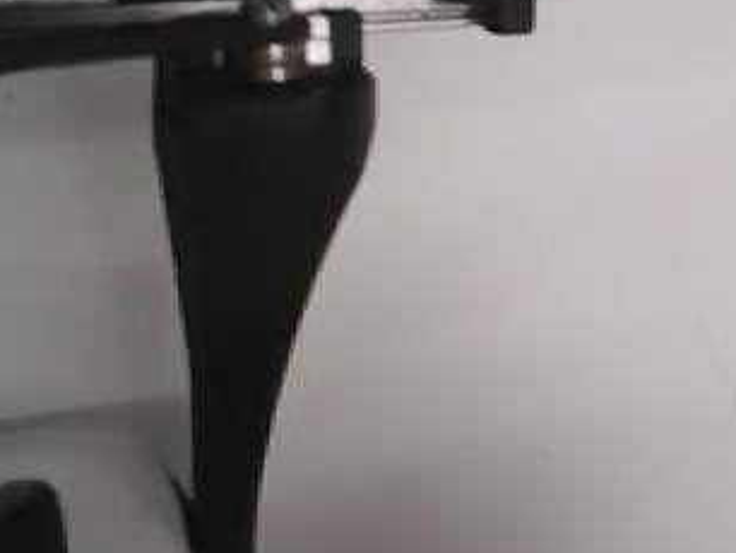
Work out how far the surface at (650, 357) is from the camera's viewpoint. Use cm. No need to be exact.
The depth is 20 cm.

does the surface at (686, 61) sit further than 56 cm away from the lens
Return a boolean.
False

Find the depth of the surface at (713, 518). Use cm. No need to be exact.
Estimated at 19 cm.

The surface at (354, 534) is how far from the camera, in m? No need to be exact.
About 0.19 m from the camera.

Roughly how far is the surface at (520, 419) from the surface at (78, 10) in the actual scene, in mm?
Approximately 97 mm.

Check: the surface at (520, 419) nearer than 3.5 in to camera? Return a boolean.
False

